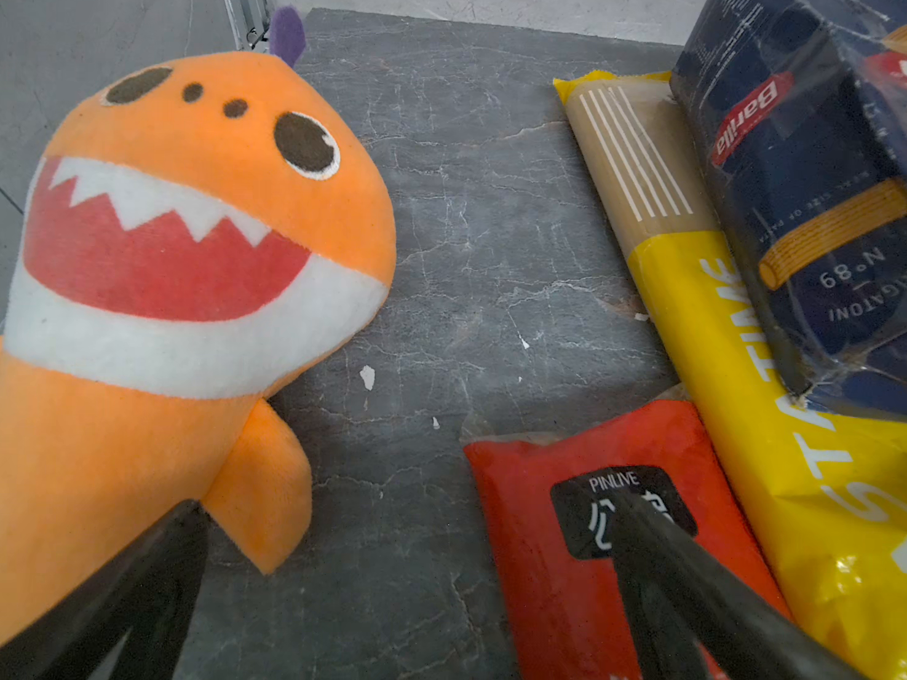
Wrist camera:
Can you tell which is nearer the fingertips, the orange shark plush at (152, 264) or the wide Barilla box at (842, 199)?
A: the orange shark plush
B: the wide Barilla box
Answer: A
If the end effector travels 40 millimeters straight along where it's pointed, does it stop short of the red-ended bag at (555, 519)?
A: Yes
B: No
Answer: B
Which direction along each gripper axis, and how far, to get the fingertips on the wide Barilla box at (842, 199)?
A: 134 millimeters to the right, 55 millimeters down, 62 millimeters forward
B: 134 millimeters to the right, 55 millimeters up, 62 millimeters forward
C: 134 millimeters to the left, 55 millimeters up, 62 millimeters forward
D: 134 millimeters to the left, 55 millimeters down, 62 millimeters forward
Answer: B
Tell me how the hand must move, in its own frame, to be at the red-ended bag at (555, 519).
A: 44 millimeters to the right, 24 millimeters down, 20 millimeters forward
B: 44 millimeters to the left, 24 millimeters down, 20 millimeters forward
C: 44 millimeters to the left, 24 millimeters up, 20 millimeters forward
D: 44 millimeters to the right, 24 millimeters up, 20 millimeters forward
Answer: A
